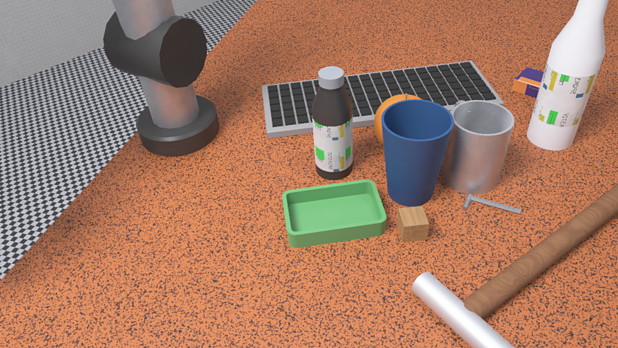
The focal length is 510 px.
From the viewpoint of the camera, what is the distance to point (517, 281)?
0.51 metres

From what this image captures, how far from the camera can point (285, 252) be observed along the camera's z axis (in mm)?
586

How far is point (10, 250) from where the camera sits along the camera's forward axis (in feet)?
5.98

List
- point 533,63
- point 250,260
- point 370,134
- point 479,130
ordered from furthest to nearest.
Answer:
point 533,63 → point 370,134 → point 479,130 → point 250,260

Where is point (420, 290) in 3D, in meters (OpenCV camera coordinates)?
(0.113, 0.118, 0.513)

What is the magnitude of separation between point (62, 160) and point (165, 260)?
1848mm

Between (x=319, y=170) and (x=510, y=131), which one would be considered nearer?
(x=510, y=131)

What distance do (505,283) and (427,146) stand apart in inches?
6.35

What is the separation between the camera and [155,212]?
64.7 cm

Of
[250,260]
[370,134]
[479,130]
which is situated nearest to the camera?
[250,260]

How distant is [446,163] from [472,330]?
9.18 inches

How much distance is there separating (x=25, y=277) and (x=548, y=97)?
67.3 centimetres

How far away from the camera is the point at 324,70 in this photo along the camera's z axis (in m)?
0.60

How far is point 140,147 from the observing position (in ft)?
2.46

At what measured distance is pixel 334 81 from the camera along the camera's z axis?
1.916 ft

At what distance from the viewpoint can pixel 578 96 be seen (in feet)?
2.08

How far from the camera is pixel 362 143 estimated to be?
28.59 inches

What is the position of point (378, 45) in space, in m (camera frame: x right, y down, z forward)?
(0.129, -0.239, 0.941)

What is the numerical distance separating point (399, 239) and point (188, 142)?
1.069 feet

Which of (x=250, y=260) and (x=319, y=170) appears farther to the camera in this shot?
(x=319, y=170)

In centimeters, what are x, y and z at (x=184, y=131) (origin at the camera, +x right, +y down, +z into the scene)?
(-17.6, -6.0, 71.5)

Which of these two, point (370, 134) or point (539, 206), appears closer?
point (539, 206)

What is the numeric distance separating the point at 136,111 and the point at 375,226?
2103 mm
